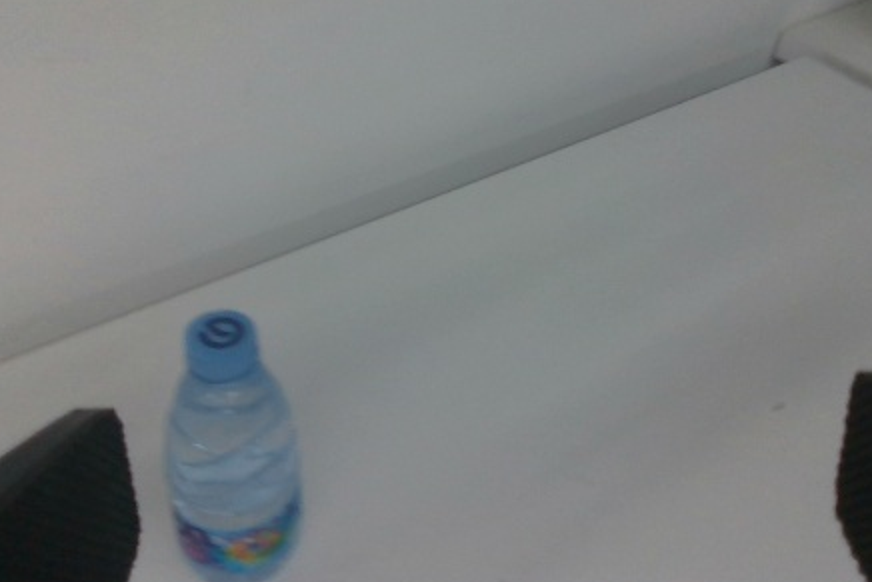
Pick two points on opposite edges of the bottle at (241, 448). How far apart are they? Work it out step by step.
True span ≈ 6.2 cm
Endpoints: (167, 448), (297, 448)
Span in the image = 297 − 167 = 130 px
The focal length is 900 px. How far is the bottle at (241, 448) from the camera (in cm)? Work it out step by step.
Distance from the camera = focal length × true span ÷ span in the image = 900 × 6.2 ÷ 130 = 42.9 cm
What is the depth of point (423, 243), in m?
0.714
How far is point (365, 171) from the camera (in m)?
0.775
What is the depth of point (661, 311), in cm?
66.1
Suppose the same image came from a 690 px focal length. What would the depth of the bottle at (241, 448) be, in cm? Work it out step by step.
Distance from the camera = focal length × true span ÷ span in the image = 690 × 6.2 ÷ 130 = 32.9 cm
